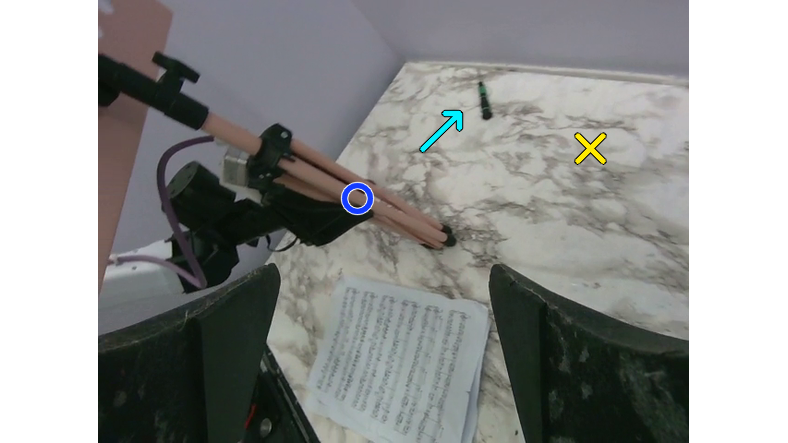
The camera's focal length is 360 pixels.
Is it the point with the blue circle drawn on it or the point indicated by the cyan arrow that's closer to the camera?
The point with the blue circle drawn on it.
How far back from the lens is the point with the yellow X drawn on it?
50.5 centimetres.
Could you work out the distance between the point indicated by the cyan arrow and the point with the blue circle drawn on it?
36.8 centimetres.
